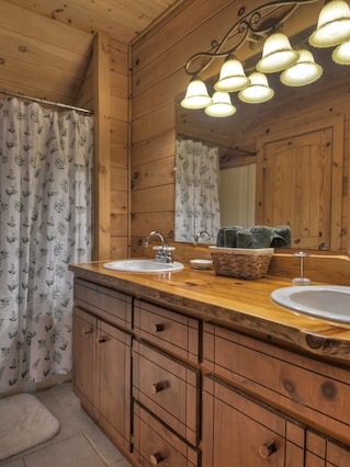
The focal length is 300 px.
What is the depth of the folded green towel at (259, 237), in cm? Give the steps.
Edges: (248, 232), (272, 232)
Actual size ≈ 10.5 cm
Size in pixels = 272 − 248 = 24 px
Distance from the camera = focal length × actual size / size in pixels = 300 × 10.5 / 24 = 131.2 cm
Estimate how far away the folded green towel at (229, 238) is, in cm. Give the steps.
Edges: (219, 229), (242, 229)
Actual size ≈ 10.8 cm
Size in pixels = 242 − 219 = 23 px
Distance from the camera = focal length × actual size / size in pixels = 300 × 10.8 / 23 = 140.9 cm
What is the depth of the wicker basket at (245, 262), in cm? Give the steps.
Edges: (209, 249), (274, 251)
Actual size ≈ 27.3 cm
Size in pixels = √((274 − 209)² + (251 − 249)²) = 65 px
Distance from the camera = focal length × actual size / size in pixels = 300 × 27.3 / 65 = 126.0 cm
